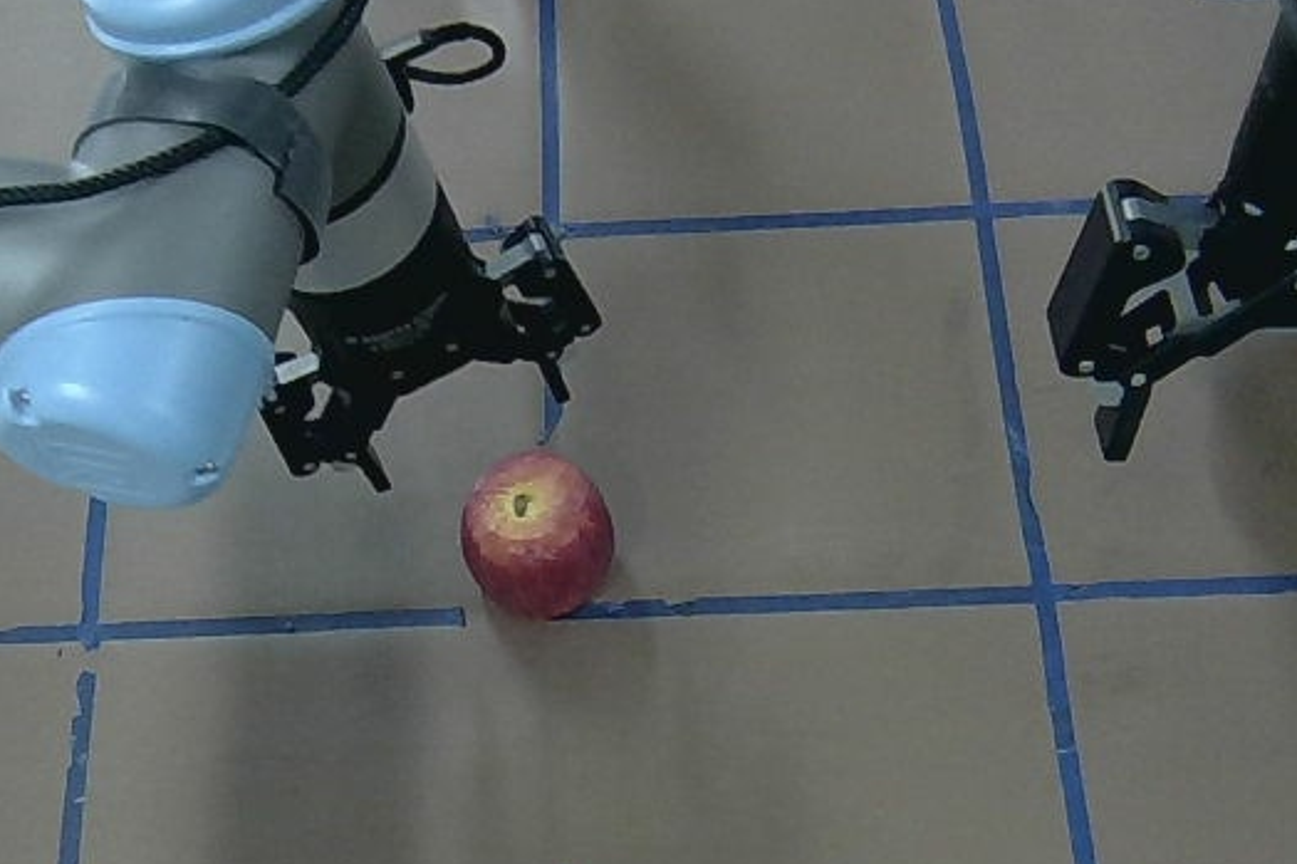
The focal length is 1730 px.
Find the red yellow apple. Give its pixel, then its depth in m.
(538, 526), 0.840 m
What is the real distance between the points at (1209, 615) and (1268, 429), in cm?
11.6
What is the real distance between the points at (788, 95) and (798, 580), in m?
0.317
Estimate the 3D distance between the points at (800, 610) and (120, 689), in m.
0.347
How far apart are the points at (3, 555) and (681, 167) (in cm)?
43.8
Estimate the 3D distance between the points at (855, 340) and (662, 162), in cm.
16.0
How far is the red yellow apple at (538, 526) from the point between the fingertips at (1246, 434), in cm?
34.4
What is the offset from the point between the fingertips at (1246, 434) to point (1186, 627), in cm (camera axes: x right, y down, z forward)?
8.3, 6.5, 26.7
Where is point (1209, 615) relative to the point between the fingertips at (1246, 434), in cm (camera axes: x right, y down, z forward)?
9.4, 5.8, 26.9
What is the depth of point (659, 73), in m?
1.033
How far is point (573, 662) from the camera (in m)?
0.870
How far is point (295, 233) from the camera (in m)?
0.536
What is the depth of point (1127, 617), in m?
0.866
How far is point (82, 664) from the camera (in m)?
0.891
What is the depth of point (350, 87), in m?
0.558
